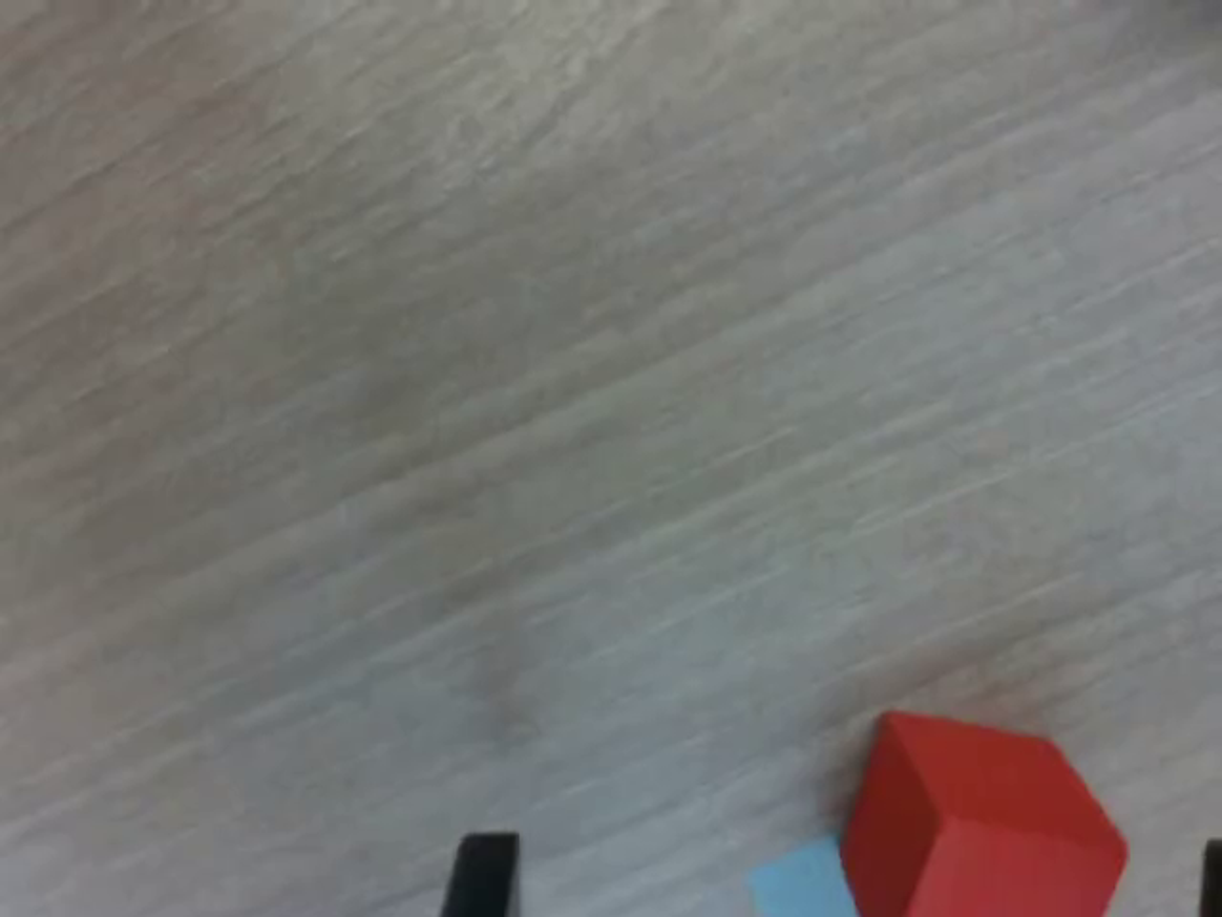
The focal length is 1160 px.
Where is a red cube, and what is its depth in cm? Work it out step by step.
Position in the image: (974, 822)
Endpoints: (852, 814), (1106, 814)
Size in pixels = 1106 - 852 = 254 px
Physical size ≈ 3.3 cm
Depth = focal length × physical size / size in pixels = 1160 × 3.3 / 254 = 15.1 cm
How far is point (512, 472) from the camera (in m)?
0.153
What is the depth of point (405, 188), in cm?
14.0
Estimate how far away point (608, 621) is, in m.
0.160
